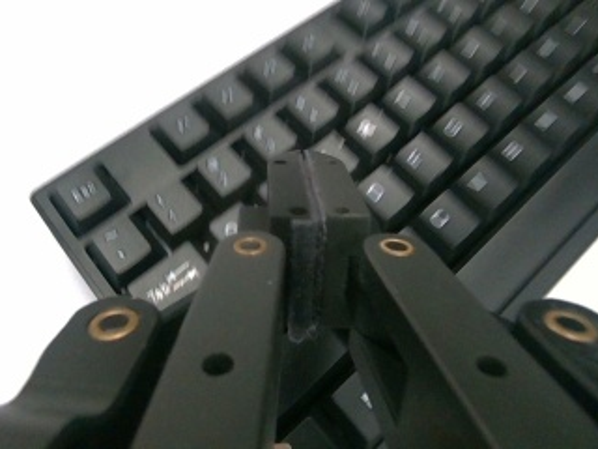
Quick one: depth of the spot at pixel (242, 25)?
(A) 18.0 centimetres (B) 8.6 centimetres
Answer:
A
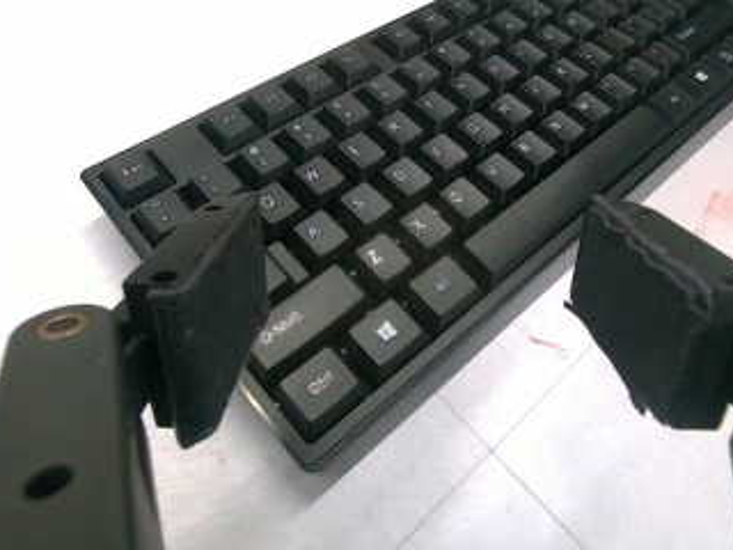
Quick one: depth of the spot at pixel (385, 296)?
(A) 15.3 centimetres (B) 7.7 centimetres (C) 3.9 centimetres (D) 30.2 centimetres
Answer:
A
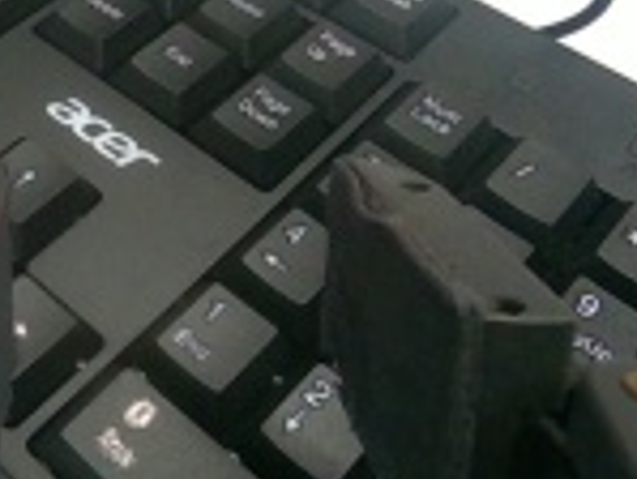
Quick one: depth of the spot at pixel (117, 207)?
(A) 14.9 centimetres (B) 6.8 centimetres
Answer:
A
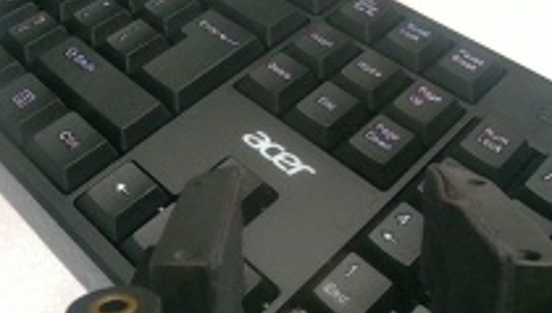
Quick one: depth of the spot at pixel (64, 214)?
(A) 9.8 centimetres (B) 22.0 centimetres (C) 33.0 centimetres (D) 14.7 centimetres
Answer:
D
